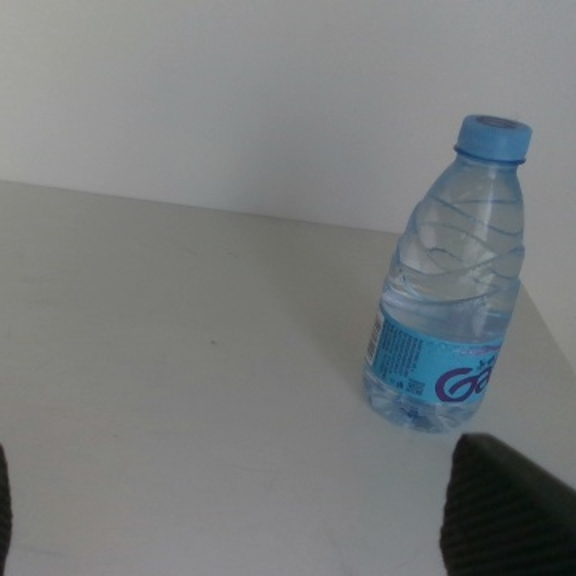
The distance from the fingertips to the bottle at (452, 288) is 26.1 cm.
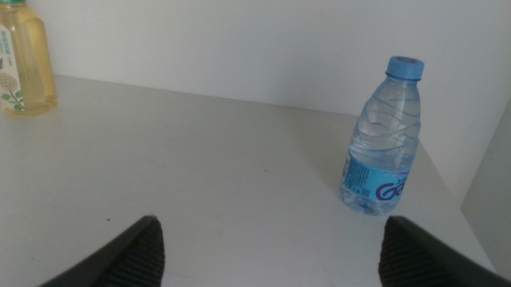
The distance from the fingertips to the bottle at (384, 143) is 26.0 cm.
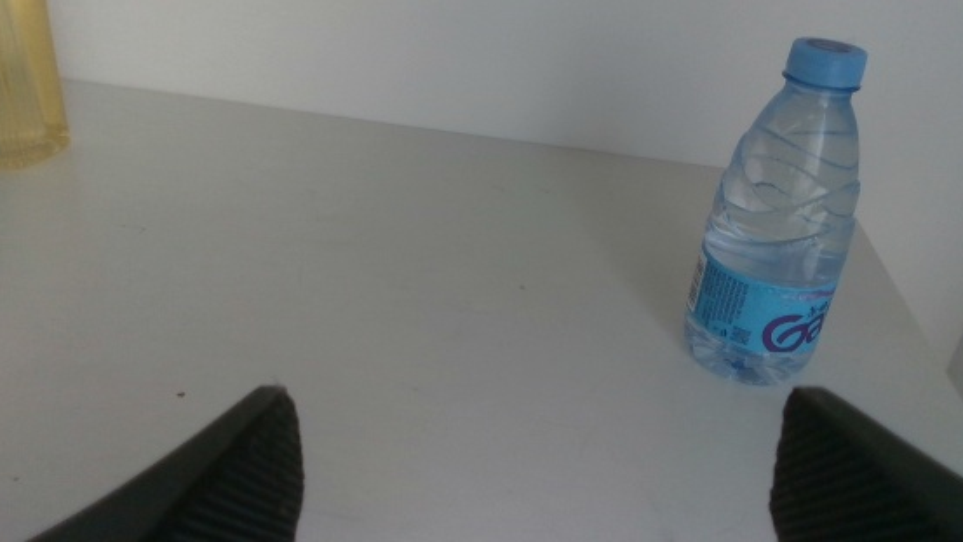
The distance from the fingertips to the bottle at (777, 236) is 26.0 cm.
